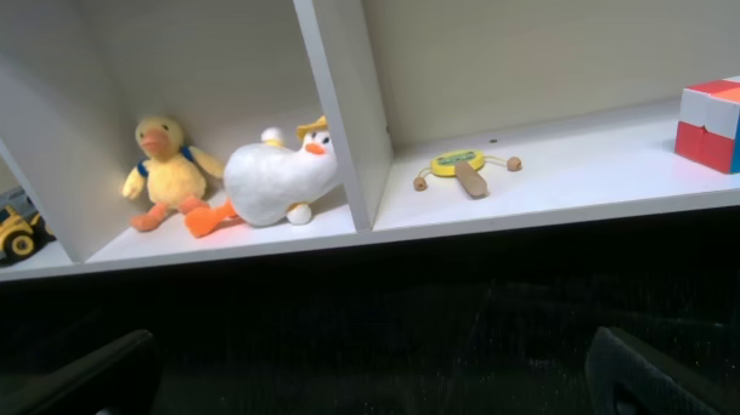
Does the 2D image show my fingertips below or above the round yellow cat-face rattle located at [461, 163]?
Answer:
below
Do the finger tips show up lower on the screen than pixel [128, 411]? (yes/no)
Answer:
no
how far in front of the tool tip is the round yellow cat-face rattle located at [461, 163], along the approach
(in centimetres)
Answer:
28.7 cm
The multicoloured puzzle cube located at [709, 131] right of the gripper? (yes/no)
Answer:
yes
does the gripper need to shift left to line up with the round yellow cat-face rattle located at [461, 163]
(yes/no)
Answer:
no
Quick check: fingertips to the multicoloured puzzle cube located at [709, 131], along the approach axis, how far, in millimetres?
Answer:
210 mm
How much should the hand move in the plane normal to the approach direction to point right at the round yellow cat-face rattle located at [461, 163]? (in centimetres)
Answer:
10.0 cm to the right, then 5.4 cm down
